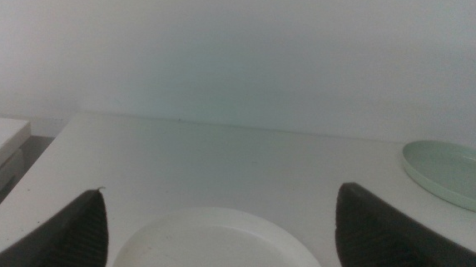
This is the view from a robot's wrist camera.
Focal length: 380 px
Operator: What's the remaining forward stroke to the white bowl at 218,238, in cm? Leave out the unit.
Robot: 22.4
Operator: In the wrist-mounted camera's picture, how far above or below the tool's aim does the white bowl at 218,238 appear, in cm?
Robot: down: 18.8
